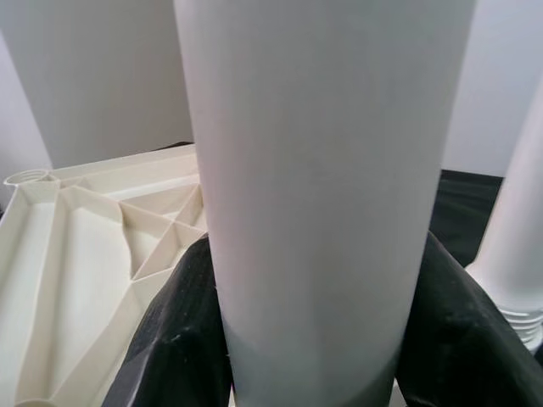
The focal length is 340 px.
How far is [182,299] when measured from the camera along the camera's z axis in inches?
2.39

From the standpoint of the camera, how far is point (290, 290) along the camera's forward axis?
52 mm

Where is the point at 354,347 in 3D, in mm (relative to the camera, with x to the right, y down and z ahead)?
(13, 24, 55)

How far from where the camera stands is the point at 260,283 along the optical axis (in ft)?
0.172

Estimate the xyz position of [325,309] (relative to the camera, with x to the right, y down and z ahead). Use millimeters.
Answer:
(8, 17, 52)

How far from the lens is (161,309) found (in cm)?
6.0

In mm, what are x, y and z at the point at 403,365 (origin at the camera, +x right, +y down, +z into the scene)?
(25, 31, 64)

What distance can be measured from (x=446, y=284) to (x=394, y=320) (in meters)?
0.012

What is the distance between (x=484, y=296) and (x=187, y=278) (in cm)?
5.3

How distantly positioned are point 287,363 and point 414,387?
0.026 m

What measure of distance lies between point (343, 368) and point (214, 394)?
2.3 cm

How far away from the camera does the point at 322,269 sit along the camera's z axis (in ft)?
0.167

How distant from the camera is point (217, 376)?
6.0 cm

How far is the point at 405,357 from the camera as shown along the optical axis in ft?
0.205

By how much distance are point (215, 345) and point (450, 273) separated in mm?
43

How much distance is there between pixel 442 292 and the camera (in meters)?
0.058

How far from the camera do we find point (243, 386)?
0.064m
